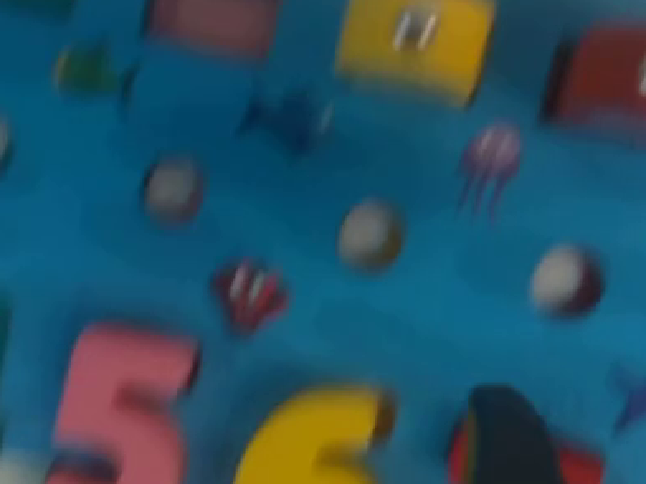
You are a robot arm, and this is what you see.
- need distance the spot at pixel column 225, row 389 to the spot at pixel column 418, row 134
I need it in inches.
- 2.5 inches or so.
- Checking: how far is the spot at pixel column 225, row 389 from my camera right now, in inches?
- I'd estimate 7.9 inches.
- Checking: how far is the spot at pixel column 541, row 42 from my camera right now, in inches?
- Looks like 7.5 inches.
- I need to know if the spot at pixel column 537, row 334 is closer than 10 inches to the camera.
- yes
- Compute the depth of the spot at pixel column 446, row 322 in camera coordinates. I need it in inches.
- Somewhere near 7.7 inches.
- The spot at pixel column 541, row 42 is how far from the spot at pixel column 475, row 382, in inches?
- The distance is about 2.6 inches.
